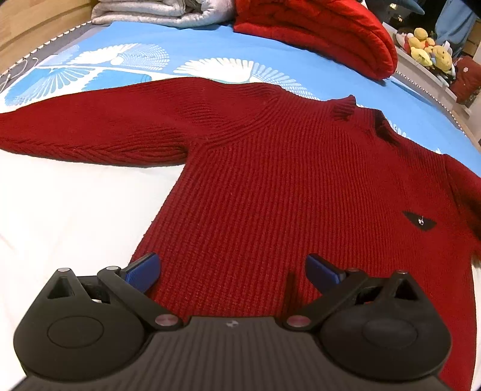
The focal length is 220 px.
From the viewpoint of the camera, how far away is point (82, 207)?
18.4 centimetres

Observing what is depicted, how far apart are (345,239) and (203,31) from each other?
678mm

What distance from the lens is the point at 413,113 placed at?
53.1 centimetres

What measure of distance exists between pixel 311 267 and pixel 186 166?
14.7 cm

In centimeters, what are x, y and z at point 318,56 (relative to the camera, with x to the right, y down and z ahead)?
(27.2, -46.8, 58.0)

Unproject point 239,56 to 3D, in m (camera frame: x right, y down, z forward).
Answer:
(0.012, -0.333, 0.441)

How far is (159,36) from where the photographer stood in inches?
18.50

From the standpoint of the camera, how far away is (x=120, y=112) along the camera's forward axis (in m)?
0.251

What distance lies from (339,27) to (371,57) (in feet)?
0.511

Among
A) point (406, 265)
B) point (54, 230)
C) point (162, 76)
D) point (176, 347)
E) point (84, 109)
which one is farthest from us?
point (162, 76)

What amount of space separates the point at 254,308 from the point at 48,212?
0.714 feet

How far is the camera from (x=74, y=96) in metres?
0.268

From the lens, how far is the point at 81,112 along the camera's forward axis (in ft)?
0.813

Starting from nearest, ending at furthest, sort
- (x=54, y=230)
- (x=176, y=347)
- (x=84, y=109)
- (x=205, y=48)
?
(x=176, y=347) < (x=54, y=230) < (x=84, y=109) < (x=205, y=48)

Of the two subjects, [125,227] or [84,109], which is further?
[84,109]

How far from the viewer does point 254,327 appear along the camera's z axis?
0.191 feet

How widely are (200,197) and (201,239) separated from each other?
0.039 meters

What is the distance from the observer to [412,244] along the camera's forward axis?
0.704 feet

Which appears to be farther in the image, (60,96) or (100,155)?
(60,96)

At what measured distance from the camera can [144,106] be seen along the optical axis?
0.867 feet

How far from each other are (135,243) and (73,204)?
0.084 metres

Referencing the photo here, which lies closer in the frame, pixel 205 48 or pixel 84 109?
pixel 84 109

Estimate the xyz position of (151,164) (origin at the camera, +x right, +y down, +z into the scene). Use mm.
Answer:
(-88, -39, 226)
